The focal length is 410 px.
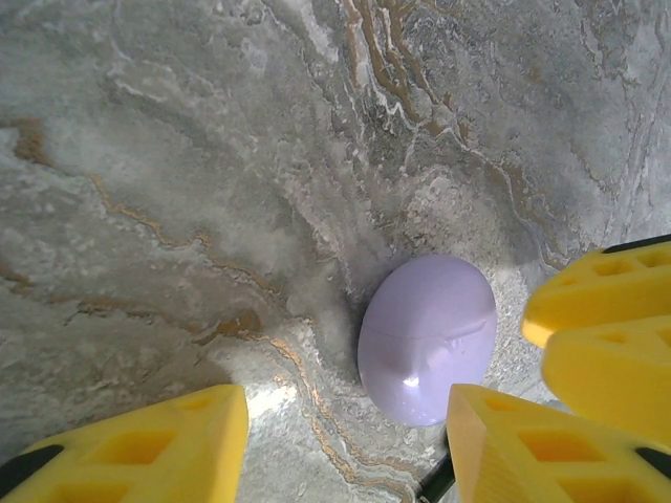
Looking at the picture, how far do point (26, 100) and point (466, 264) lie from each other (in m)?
0.106

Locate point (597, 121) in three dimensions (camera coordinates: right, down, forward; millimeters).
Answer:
(125, -64, 198)

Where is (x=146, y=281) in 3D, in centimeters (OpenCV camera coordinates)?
(-3.7, 0.6, 7.7)

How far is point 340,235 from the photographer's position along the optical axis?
0.106 metres

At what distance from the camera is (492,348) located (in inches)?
4.97

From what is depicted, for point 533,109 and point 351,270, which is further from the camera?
point 533,109

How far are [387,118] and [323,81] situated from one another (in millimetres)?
23

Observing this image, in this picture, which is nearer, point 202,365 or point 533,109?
point 202,365

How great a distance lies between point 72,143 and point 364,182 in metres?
0.065

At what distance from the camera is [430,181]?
0.411 feet

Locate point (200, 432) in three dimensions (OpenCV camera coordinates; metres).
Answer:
(-0.023, 0.029, 0.066)

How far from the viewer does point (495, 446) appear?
0.064m

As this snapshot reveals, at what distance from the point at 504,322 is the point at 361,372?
0.282ft

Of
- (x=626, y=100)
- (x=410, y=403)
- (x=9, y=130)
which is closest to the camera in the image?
(x=9, y=130)

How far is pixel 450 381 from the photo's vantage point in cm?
11.3

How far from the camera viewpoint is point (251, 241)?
9.0cm

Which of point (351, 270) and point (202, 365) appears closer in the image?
point (202, 365)

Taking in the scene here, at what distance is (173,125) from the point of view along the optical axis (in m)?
0.076

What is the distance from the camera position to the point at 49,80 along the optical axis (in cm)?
6.3

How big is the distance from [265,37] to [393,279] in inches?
2.64

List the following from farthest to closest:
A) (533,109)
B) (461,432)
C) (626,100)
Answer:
1. (626,100)
2. (533,109)
3. (461,432)

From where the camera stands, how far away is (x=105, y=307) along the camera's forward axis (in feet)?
0.241

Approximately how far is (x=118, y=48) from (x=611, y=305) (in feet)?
0.447
